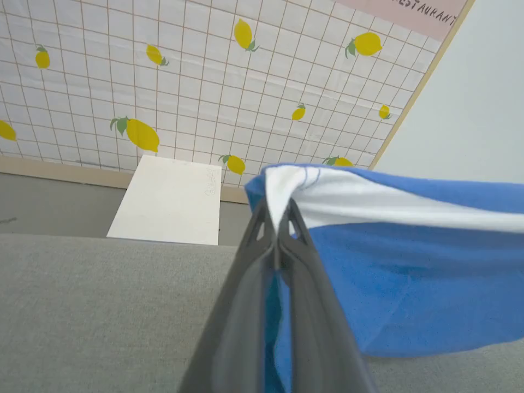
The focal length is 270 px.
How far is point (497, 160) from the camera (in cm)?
112.2
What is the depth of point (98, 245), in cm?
28.3
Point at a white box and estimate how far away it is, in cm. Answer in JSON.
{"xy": [169, 198], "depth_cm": 64.5}
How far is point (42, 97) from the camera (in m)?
0.606
